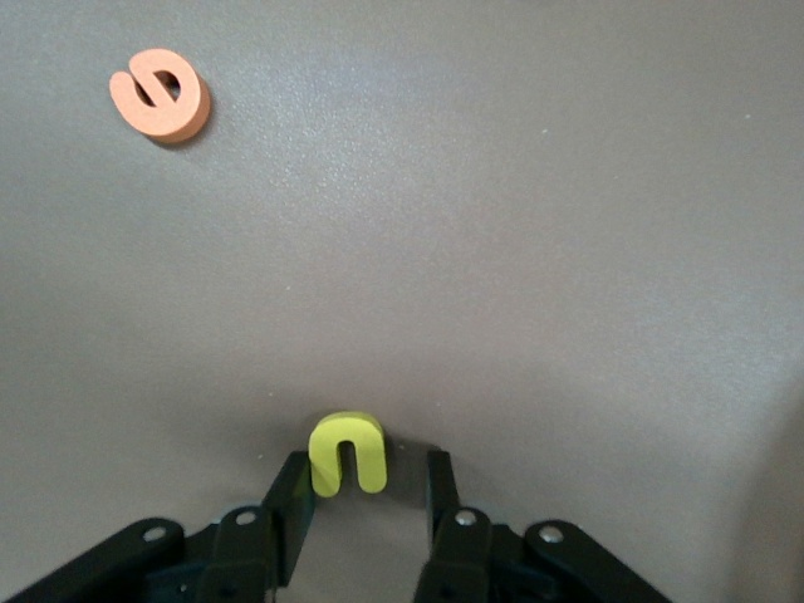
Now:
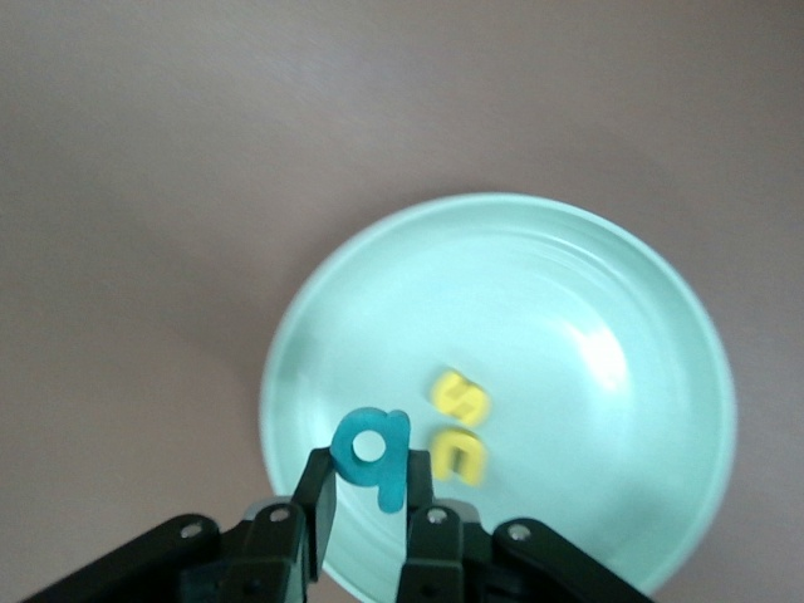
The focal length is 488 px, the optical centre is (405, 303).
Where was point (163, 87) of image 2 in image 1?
[641, 238]
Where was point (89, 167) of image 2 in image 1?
[541, 369]
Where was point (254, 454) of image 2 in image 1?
out of view
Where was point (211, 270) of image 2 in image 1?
[743, 486]
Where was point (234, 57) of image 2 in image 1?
[738, 182]
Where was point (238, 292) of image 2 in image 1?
[787, 511]
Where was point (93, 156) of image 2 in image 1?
[546, 352]
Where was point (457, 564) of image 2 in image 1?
on the gripper
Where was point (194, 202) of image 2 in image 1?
[705, 394]
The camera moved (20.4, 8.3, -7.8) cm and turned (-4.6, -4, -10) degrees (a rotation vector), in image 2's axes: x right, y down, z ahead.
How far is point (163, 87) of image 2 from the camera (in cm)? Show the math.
In image 1: (641, 238)
Lens distortion: small
Without the rotation = (641, 238) rotated by (4.6, 4, 10) degrees = (699, 242)
Disparity in x = 699 − 163 = 536 px
Pixels from centre = 699 − 405 = 294 px
Depth = (focal length × move right − pixels from centre × move ahead) / disparity = (488 × 20.4 − 294 × (-7.8)) / 536 = (9955.2 − (-2293.2)) / 536 = 12248.4 / 536 = 22.9 cm
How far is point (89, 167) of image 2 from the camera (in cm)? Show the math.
In image 1: (541, 369)
Lens distortion: small
Without the rotation = (541, 369) rotated by (4.6, 4, 10) degrees = (566, 356)
Disparity in x = 566 − 89 = 477 px
Pixels from centre = 566 − 405 = 161 px
Depth = (focal length × move right − pixels from centre × move ahead) / disparity = (488 × 20.4 − 161 × (-7.8)) / 477 = (9955.2 − (-1255.8)) / 477 = 11211 / 477 = 23.5 cm
